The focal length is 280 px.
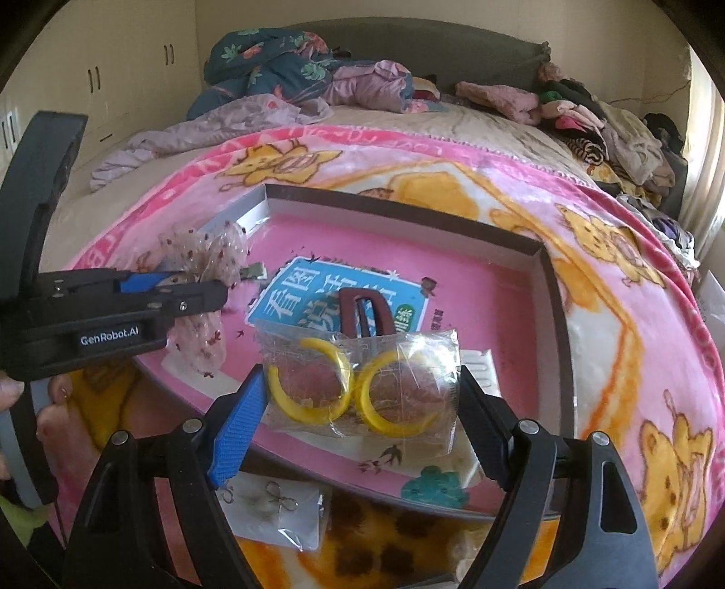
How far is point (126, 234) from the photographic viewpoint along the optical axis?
0.29 metres

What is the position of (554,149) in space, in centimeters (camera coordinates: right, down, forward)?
(69.3, -53.0, 70.6)

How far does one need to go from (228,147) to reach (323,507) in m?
0.61

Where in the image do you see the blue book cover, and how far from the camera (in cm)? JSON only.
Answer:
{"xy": [317, 295], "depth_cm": 21.3}

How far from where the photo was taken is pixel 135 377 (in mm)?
156

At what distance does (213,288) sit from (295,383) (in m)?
0.09

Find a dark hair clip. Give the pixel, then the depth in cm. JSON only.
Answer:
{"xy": [356, 308], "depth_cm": 17.7}

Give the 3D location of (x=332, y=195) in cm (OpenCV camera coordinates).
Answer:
(-2.8, -10.5, 27.0)

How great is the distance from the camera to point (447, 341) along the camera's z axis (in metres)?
0.11

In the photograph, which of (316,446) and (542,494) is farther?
(316,446)

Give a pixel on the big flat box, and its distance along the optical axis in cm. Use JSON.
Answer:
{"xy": [550, 290], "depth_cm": 18.5}

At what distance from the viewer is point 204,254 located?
154mm

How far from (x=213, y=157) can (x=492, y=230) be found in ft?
1.69

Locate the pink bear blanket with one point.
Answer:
(634, 345)

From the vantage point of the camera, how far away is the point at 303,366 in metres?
0.11

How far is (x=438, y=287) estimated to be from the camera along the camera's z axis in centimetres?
22.3

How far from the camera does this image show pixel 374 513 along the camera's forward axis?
4.45 inches

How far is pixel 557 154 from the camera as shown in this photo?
67.7cm

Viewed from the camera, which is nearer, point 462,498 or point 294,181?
point 462,498

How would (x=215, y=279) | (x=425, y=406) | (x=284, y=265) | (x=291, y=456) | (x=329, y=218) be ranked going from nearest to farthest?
(x=425, y=406), (x=291, y=456), (x=215, y=279), (x=284, y=265), (x=329, y=218)

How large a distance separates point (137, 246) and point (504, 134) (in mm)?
1087
